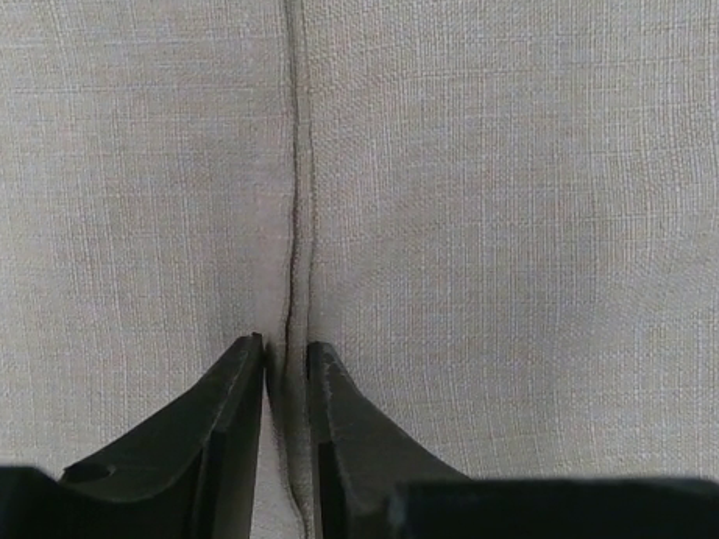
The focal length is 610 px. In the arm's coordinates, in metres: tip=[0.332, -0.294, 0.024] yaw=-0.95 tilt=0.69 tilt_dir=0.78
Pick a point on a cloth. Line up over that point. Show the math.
Cloth: at (467, 131)
Going straight down, the gripper lands at: (288, 348)
Gap right in the image ≈ 0.041 m
Gap up in the image ≈ 0.054 m
Image right, in the arm's axes = (cos(yaw), sin(yaw)) = (cos(-0.95), sin(-0.95)) = (0.582, -0.813)
Image up, in the arm's axes = (-sin(yaw), cos(yaw)) = (0.813, 0.582)
Move = gap right × image right + gap up × image up = 0.041 × (0.582, -0.813) + 0.054 × (0.813, 0.582) = (0.068, -0.002) m
Target = tip + move = (0.332, -0.294) + (0.068, -0.002) = (0.400, -0.296) m
Distance to move = √(0.068² + (-0.002)²) = 0.068 m
Already lined up (within 0.02 m)? 0.068 ≥ 0.02, so no
